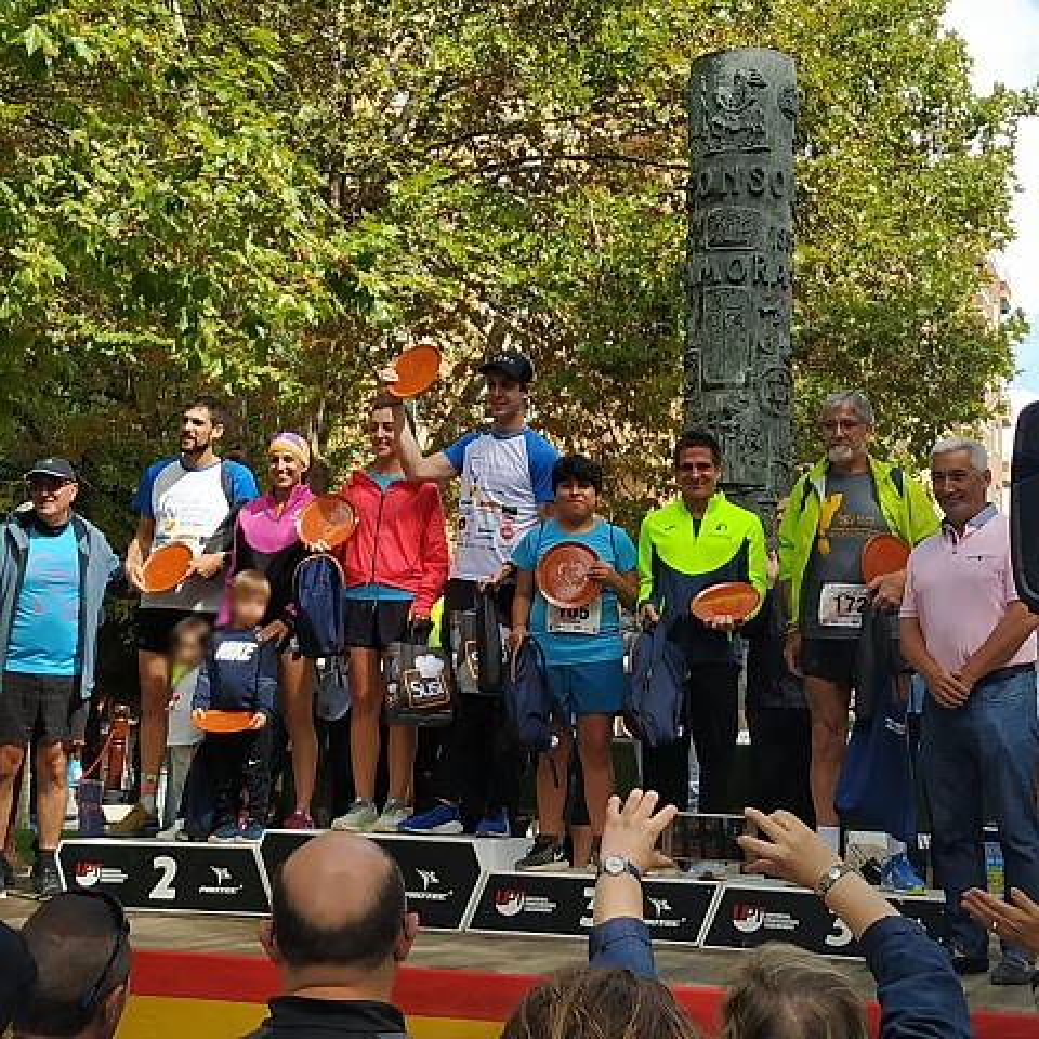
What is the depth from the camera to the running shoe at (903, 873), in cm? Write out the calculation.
Edges: (881, 882), (925, 882)
Actual span across the view ≈ 17.2 cm
Span in the image = 925 − 881 = 44 px
Focal length ≈ 1900 px
Depth = focal length × actual span / span in the image = 1900 × 17.2 / 44 = 742.7 cm
